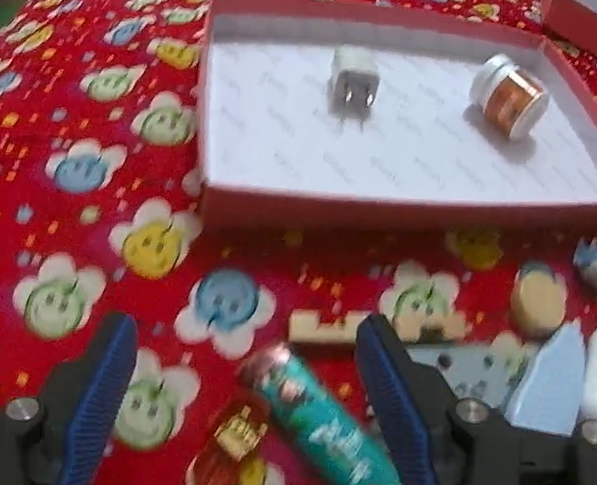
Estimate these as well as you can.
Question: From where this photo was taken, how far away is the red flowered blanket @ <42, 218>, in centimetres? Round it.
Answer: 19 centimeters

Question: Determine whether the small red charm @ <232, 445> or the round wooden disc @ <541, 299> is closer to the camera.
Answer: the small red charm

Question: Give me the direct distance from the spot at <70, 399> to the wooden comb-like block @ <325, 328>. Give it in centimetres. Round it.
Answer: 11 centimeters

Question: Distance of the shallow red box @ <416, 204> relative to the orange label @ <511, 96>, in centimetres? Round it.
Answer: 12 centimeters

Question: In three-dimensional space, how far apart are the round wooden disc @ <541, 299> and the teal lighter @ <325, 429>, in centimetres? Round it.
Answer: 12 centimeters

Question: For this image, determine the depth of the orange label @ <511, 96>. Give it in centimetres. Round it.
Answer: 24 centimeters

